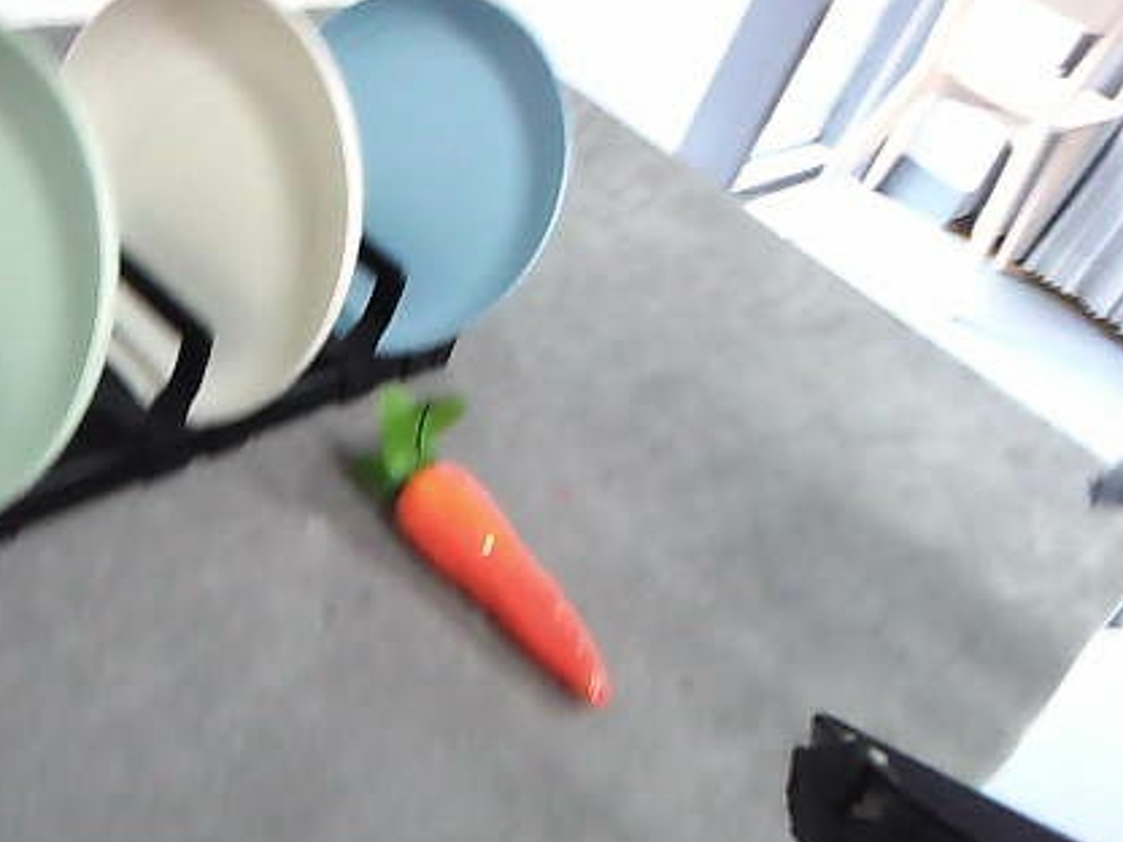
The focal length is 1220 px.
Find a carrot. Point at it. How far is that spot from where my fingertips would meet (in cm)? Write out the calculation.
Where the fingertips would meet: at (389, 761), depth ≈ 13.3 cm
Carrot: at (452, 519), depth ≈ 57.6 cm
Ahead = object depth − fingertip depth = 57.6 − 13.3 = 44.3 cm
Right of the fingertips ≈ 2.9 cm
Down from the fingertips ≈ -2.5 cm
Straight-line distance = √(ahead² + right² + down²) = √(44.3² + 2.9² + (-2.5)²) = 44.5 cm
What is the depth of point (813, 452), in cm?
79.2
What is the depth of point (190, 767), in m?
0.476
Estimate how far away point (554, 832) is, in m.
0.509
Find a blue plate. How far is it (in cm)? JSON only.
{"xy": [457, 93], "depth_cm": 67.6}
